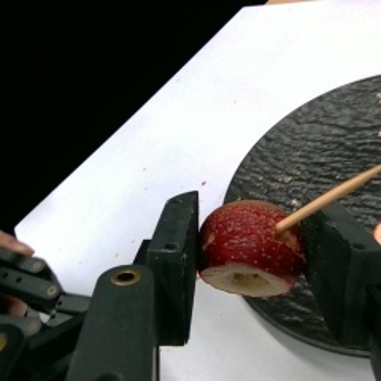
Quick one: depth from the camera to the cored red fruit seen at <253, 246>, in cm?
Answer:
around 8.8 centimeters
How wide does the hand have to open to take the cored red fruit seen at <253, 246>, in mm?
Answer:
around 27 millimeters
